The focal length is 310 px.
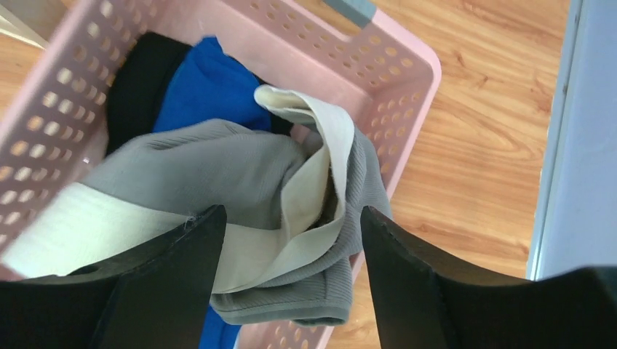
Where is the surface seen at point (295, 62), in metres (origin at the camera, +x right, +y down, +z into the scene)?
(-0.009, -0.097, 0.276)

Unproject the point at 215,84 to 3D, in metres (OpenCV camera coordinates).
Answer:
(-0.049, -0.048, 0.171)

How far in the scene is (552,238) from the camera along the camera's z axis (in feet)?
1.391

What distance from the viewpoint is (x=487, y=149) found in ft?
1.112

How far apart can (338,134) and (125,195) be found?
3.93 inches

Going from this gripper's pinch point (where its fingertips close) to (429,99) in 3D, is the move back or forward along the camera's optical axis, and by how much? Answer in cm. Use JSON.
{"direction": "forward", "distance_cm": 7.0}

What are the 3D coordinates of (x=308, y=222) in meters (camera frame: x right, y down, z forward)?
(0.001, 0.025, 0.154)

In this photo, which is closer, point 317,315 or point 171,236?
point 171,236

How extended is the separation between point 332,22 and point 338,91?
0.209 feet

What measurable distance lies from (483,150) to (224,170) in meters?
0.302

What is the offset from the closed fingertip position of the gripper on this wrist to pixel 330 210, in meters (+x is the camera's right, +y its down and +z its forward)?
(0.019, 0.000, 0.009)

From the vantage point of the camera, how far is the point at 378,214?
0.130 m

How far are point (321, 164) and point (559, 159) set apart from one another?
0.445 m

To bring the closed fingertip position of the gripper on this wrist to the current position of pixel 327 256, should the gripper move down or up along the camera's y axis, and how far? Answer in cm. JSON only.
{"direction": "down", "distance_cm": 2.1}

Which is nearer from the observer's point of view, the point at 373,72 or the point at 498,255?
the point at 373,72

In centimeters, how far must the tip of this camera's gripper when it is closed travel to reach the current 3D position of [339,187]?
2.5

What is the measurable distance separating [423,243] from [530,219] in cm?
34.2

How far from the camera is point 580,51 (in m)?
0.427

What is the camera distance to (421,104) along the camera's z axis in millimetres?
220

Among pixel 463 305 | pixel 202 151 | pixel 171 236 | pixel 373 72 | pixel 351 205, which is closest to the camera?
pixel 463 305

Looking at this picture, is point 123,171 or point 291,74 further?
point 291,74

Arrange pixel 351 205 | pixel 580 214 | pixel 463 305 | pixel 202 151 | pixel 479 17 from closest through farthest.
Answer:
1. pixel 463 305
2. pixel 202 151
3. pixel 351 205
4. pixel 479 17
5. pixel 580 214

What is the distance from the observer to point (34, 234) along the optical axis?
0.114m

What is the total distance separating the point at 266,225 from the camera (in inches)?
6.17

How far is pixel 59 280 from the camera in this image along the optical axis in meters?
0.063

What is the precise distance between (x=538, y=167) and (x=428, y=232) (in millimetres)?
164

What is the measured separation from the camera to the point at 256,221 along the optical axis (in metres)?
0.154
